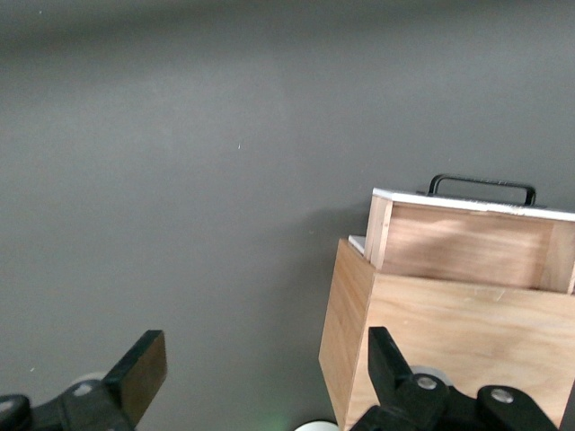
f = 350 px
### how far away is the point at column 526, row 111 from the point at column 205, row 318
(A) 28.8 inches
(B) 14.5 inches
(A)

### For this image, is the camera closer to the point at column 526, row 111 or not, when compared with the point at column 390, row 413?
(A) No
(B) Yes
(A)

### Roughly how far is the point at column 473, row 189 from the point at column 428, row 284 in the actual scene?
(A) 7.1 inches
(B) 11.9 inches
(B)

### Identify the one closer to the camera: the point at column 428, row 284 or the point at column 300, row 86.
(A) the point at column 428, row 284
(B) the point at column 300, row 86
(A)

